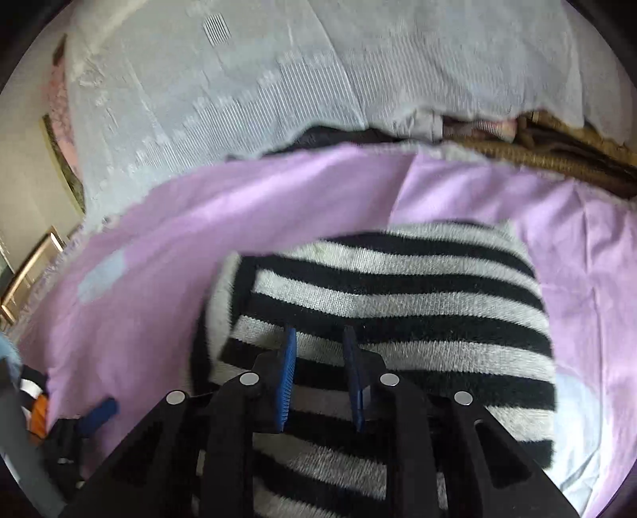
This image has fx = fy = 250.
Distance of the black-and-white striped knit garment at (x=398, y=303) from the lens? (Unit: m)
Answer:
about 0.12m
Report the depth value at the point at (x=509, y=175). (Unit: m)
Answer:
about 0.23m
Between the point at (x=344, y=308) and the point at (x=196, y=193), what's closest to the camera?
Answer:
the point at (x=344, y=308)
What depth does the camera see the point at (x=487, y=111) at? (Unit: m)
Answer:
about 0.28m
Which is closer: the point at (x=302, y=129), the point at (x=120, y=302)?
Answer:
the point at (x=120, y=302)
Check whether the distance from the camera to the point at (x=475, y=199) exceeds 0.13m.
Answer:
yes
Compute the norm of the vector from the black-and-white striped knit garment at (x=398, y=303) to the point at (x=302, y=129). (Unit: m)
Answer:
about 0.46m
